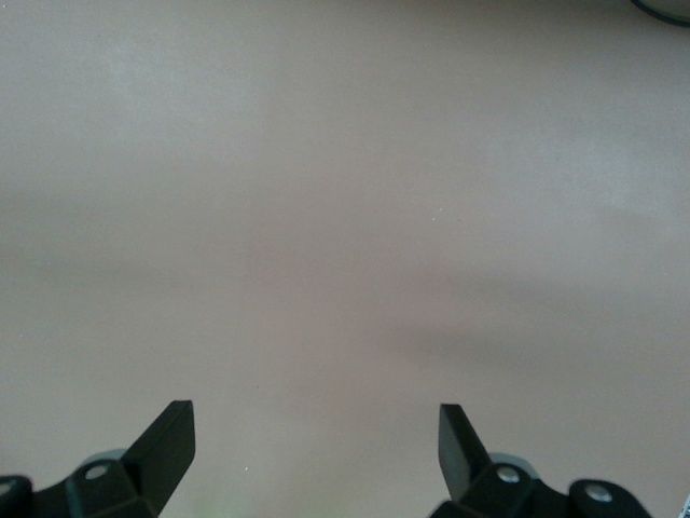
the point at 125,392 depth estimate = 61.7 centimetres.
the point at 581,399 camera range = 61.9 centimetres.
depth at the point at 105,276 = 57.9 centimetres.
